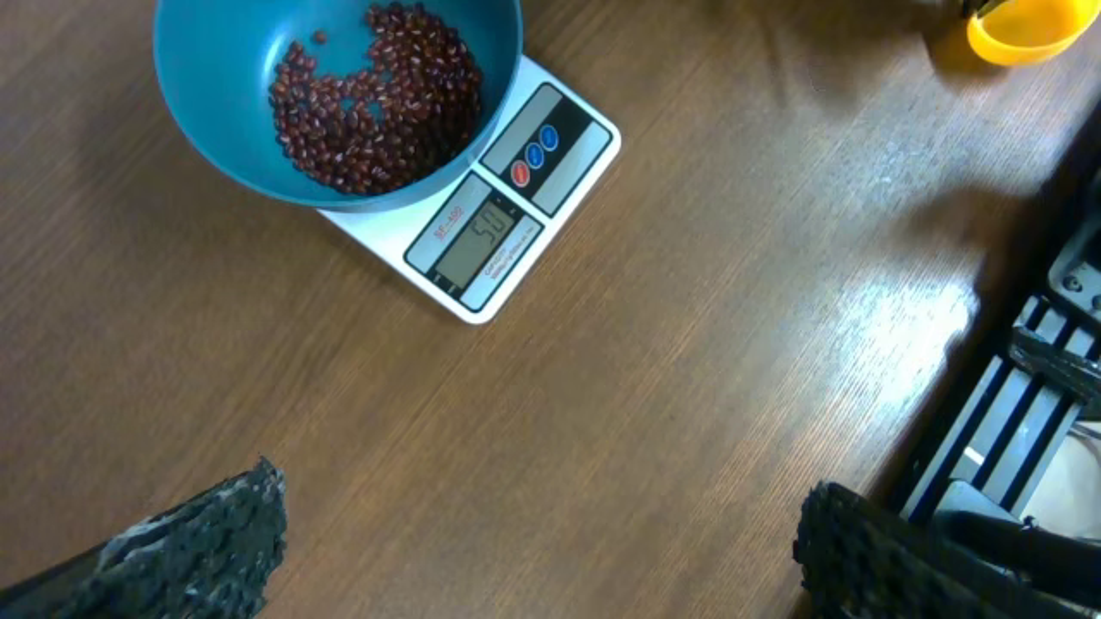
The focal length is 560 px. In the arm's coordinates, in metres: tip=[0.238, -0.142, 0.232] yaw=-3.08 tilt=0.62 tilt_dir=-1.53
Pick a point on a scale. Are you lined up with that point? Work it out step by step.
Scale: pixel (465, 241)
Spot straight below the gripper: (540, 433)
Gap right in the image ≈ -0.046 m
Gap up in the image ≈ 0.110 m
Image right, in the arm's axes = (cos(yaw), sin(yaw)) = (cos(-3.08), sin(-3.08)) = (-0.998, -0.062)
Image up, in the arm's axes = (-sin(yaw), cos(yaw)) = (0.062, -0.998)
Move = gap right × image right + gap up × image up = -0.046 × (-0.998, -0.062) + 0.110 × (0.062, -0.998) = (0.053, -0.107) m
Goal = tip + move = (0.238, -0.142) + (0.053, -0.107) = (0.291, -0.249) m
Distance to move = √(0.053² + (-0.107)²) = 0.119 m
Lined up (within 0.02 m)? 0.119 ≥ 0.02, so no
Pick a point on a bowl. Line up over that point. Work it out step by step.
Bowl: pixel (224, 40)
Spot straight below the gripper: (540, 433)
Gap right in the image ≈ -0.169 m
Gap up in the image ≈ 0.201 m
Image right, in the arm's axes = (cos(yaw), sin(yaw)) = (cos(-3.08), sin(-3.08)) = (-0.998, -0.062)
Image up, in the arm's axes = (-sin(yaw), cos(yaw)) = (0.062, -0.998)
Move = gap right × image right + gap up × image up = -0.169 × (-0.998, -0.062) + 0.201 × (0.062, -0.998) = (0.181, -0.190) m
Goal = tip + move = (0.238, -0.142) + (0.181, -0.190) = (0.419, -0.332) m
Distance to move = √(0.181² + (-0.190)²) = 0.262 m
Lined up before moving (within 0.02 m)? 0.262 ≥ 0.02, so no
